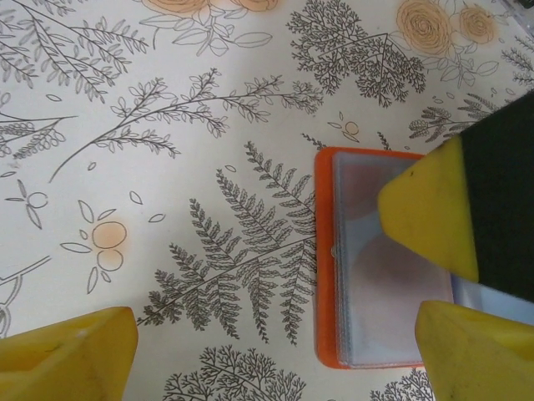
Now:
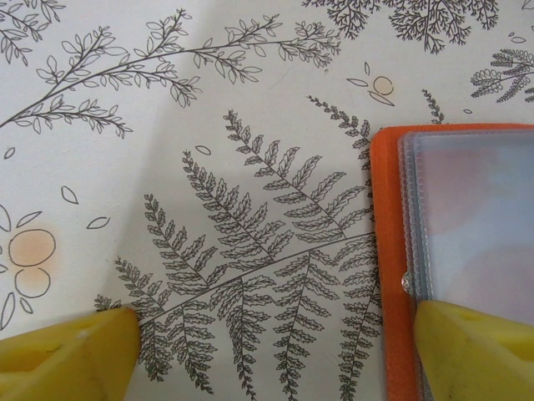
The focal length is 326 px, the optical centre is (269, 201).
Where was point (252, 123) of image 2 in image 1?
[264, 150]
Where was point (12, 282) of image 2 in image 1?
[95, 260]
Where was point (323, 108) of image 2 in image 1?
[312, 142]
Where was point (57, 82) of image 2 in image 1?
[126, 116]
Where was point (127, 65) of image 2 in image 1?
[176, 106]
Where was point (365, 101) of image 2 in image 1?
[340, 138]
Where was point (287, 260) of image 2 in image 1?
[289, 246]
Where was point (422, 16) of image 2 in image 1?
[377, 81]
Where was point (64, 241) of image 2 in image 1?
[132, 231]
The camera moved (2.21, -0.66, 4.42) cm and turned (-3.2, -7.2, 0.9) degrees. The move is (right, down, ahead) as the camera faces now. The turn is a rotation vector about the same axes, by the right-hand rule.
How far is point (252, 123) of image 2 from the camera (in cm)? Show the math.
In image 1: (264, 150)
Lens distortion: small
With the camera's turn undone = (264, 150) rotated by (3.2, 7.2, -0.9) degrees = (304, 131)
Shift in x = 304 − 252 = 52 px
Pixels from centre = 304 − 269 = 35 px
Depth = (focal length × move right − pixels from centre × move ahead) / shift = (326 × 2.21 − 35 × 4.42) / 52 = (720.46 − 154.7) / 52 = 565.76 / 52 = 10.9 cm
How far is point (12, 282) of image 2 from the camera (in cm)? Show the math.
In image 1: (95, 260)
Lens distortion: small
With the camera's turn undone = (95, 260) rotated by (3.2, 7.2, -0.9) degrees = (146, 241)
Shift in x = 146 − 12 = 134 px
Pixels from centre = 146 − 269 = -123 px
Depth = (focal length × move right − pixels from centre × move ahead) / shift = (326 × 2.21 − (-123) × 4.42) / 134 = (720.46 − (-543.66)) / 134 = 1264.12 / 134 = 9.4 cm
